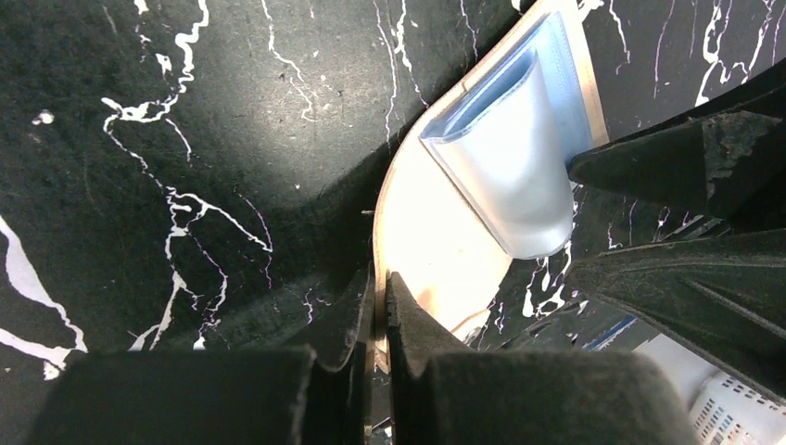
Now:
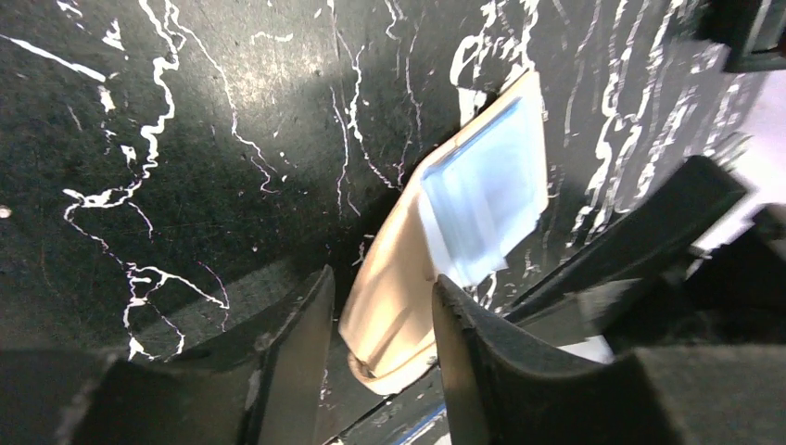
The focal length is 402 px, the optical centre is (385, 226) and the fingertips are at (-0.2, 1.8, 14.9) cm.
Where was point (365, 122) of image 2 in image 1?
[414, 48]
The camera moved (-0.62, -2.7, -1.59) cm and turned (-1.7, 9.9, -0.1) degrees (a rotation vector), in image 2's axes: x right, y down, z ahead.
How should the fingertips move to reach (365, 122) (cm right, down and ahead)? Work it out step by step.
In image 1: (414, 48)
Lens distortion: small
Without the rotation = (414, 48) rotated by (1.7, -9.9, 0.1) degrees = (345, 33)
Parallax in y = 33 − 122 = -89 px
Pixels from centre = 33 − 226 = -193 px
Depth = (focal length × move down − pixels from centre × move ahead) / parallax = (402 × (-2.7) − (-193) × (-1.59)) / (-89) = (-1085.4 − 306.87) / (-89) = -1392.27 / (-89) = 15.6 cm
Right of the camera = (x − centre x) × depth / focal length = (365 − 385) × 15.6 / 402 = -0.8 cm
Down from the camera = (y − centre y) × depth / focal length = (122 − 226) × 15.6 / 402 = -4.0 cm
Offset = (right, down, depth) − fingertips = (-0.8, -4.0, 15.6) − (-0.2, 1.8, 14.9) = (-0.6, -5.8, 0.7) cm
Would the fingertips close on that exact spot? no
